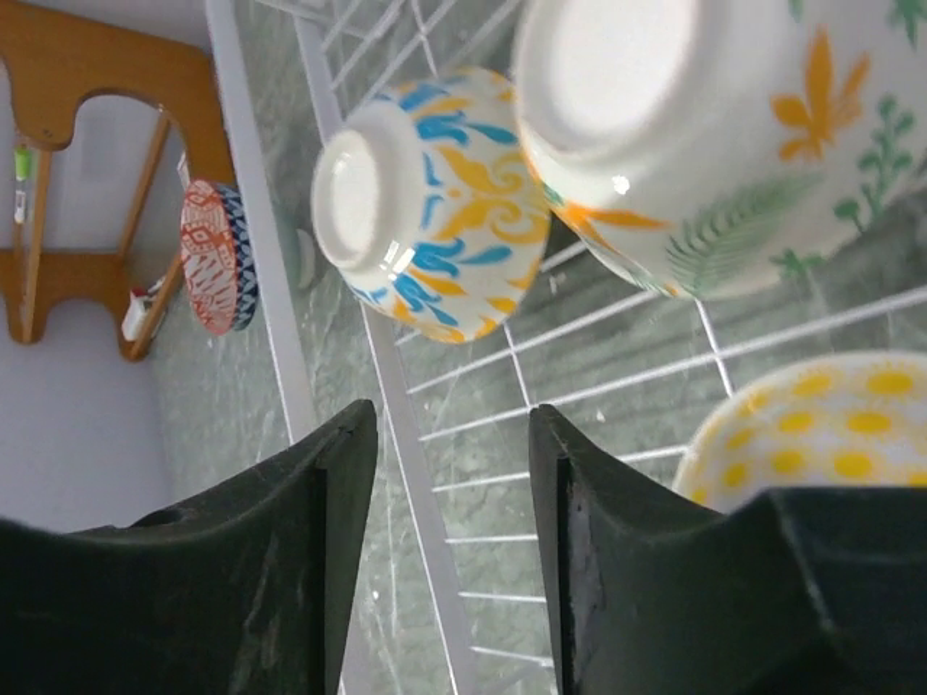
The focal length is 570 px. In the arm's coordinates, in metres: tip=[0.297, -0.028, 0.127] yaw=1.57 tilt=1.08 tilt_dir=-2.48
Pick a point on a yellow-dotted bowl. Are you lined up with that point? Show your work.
Yellow-dotted bowl: pixel (837, 419)
Going straight down, the gripper lands at: (693, 365)
Offset right in the picture ≈ 0.072 m
Offset up in the picture ≈ 0.003 m
Picture right, in the arm's axes = (cos(yaw), sin(yaw)) = (cos(1.57), sin(1.57)) = (0.001, 1.000)
Picture up, in the arm's axes = (-sin(yaw), cos(yaw)) = (-1.000, 0.001)
Move = offset right * picture right + offset up * picture up = 0.072 * (0.001, 1.000) + 0.003 * (-1.000, 0.001) = (-0.003, 0.072) m
Target = tip + move = (0.297, -0.028) + (-0.003, 0.072) = (0.294, 0.044) m
Distance to move = sqrt((-0.003)^2 + 0.072^2) = 0.072 m
Lined up (within 0.02 m)? 0.072 >= 0.02, so no
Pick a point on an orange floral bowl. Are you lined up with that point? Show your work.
Orange floral bowl: pixel (722, 141)
Going straight down, the gripper lands at: (693, 365)
Offset right in the picture ≈ 0.050 m
Offset up in the picture ≈ 0.065 m
Picture right, in the arm's axes = (cos(yaw), sin(yaw)) = (cos(1.57), sin(1.57)) = (0.001, 1.000)
Picture up, in the arm's axes = (-sin(yaw), cos(yaw)) = (-1.000, 0.001)
Move = offset right * picture right + offset up * picture up = 0.050 * (0.001, 1.000) + 0.065 * (-1.000, 0.001) = (-0.065, 0.050) m
Target = tip + move = (0.297, -0.028) + (-0.065, 0.050) = (0.232, 0.022) m
Distance to move = sqrt((-0.065)^2 + 0.050^2) = 0.082 m
Lined up (within 0.02 m)? 0.082 >= 0.02, so no
